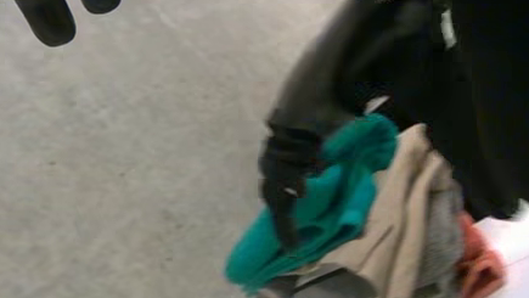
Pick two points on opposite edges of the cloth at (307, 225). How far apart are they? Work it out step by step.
Physical span ≈ 23.8 cm
Edges: (247, 291), (396, 130)
Span in pixels = √((396 − 247)² + (291 − 130)²) = 219 px
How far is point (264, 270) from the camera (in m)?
0.496
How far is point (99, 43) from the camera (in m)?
1.071
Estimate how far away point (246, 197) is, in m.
1.077
